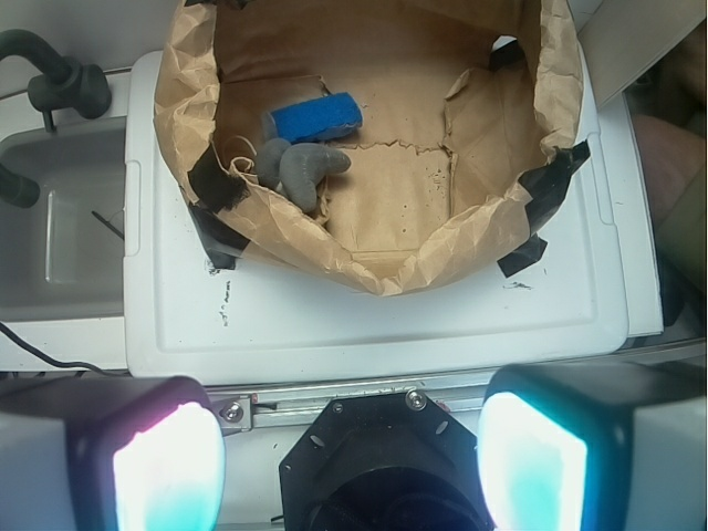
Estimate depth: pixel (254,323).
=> 29.7 cm
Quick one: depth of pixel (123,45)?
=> 35.0 cm
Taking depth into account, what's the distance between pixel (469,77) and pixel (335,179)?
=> 14.3 cm
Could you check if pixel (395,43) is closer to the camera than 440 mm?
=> Yep
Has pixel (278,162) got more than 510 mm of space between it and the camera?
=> Nope
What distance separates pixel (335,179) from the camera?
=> 30.2 cm
